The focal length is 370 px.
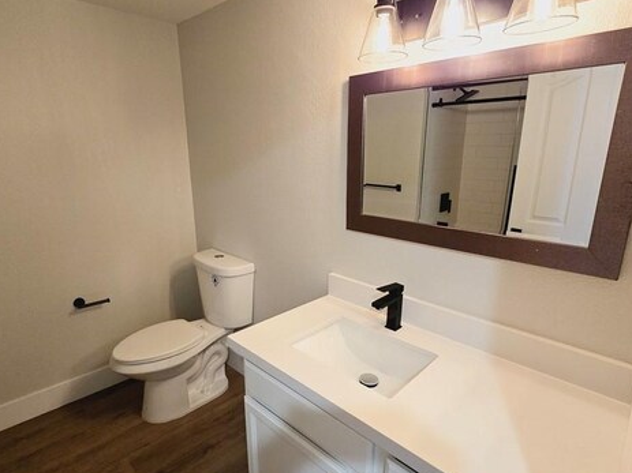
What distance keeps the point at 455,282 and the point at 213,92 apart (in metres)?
1.63

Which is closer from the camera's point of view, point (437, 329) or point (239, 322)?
point (437, 329)

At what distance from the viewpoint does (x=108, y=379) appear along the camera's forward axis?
7.29 ft

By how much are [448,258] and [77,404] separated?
2.23 metres

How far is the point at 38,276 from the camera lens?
1889 millimetres

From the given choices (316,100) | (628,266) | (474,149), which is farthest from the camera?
(316,100)

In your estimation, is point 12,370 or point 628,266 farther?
point 12,370

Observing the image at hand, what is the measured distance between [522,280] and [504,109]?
0.50 meters

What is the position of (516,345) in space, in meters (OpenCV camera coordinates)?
(0.61, 0.33, 1.10)

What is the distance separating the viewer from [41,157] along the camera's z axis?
5.98 feet

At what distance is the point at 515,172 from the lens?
1073mm

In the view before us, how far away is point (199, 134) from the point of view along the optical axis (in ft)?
7.26

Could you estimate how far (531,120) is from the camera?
1031 mm

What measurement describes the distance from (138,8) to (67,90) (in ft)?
1.84

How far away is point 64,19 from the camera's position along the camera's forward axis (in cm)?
181

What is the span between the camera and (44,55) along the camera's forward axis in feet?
5.83

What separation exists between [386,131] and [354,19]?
1.36 feet

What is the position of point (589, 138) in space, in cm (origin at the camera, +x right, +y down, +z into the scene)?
(68, -24, 94)

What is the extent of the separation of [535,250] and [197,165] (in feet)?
6.28

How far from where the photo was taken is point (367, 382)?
4.17 feet

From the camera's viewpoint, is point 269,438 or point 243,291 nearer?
point 269,438

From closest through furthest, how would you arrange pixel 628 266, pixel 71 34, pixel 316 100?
pixel 628 266 < pixel 316 100 < pixel 71 34

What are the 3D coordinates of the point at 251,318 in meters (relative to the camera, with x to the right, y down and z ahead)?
(-0.37, 0.48, 2.12)
